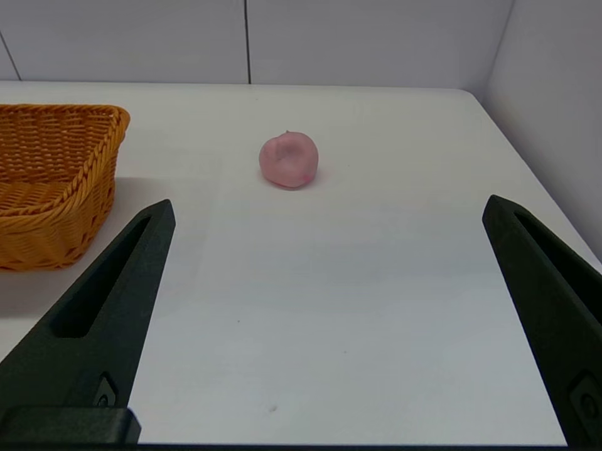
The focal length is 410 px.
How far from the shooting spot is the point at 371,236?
39.7 centimetres

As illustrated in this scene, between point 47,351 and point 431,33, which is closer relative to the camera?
point 47,351

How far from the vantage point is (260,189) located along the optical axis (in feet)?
1.494

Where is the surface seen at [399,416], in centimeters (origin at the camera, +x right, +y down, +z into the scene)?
(6.3, 12.4, 26.2)

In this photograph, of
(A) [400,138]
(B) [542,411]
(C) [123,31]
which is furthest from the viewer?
(C) [123,31]

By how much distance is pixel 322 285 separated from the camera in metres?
0.346

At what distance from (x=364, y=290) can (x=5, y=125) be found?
0.402 m

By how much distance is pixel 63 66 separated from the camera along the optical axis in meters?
0.673

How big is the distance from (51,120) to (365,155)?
1.174ft

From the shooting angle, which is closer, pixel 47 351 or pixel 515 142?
pixel 47 351

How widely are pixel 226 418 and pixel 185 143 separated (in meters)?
0.376

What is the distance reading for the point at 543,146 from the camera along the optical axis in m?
0.520

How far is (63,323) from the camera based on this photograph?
7.9cm

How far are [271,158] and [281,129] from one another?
135 millimetres

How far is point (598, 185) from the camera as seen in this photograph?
42.1 centimetres

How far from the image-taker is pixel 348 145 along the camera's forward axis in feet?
1.759

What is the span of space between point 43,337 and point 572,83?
0.560 m

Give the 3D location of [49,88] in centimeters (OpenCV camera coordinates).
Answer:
(-42.6, -23.1, 67.1)

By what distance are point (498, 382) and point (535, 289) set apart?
0.726ft

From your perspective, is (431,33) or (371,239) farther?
(431,33)

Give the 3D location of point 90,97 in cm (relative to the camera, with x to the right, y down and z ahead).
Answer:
(-33.9, -20.6, 64.3)

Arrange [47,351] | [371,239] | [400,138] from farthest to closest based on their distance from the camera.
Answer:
1. [400,138]
2. [371,239]
3. [47,351]

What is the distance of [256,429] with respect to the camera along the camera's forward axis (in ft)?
0.828
